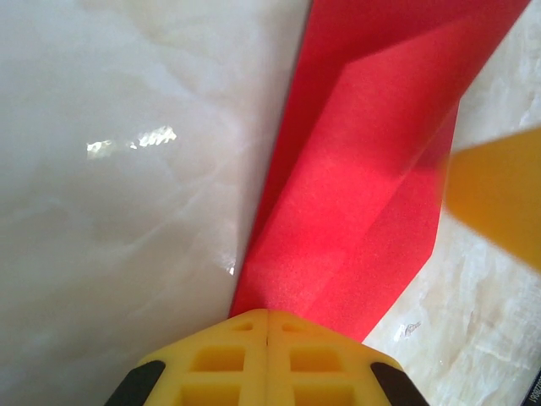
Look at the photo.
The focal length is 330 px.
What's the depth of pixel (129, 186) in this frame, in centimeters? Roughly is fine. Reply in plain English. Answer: Around 7 cm.
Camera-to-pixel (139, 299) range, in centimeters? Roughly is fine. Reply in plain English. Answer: It's roughly 7 cm from the lens.
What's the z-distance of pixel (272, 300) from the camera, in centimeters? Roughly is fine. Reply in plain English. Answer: It's roughly 10 cm from the lens.
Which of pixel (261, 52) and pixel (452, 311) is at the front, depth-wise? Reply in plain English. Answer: Pixel (261, 52) is closer to the camera.
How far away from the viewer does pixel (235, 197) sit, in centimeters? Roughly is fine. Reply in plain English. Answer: Its depth is about 8 cm.
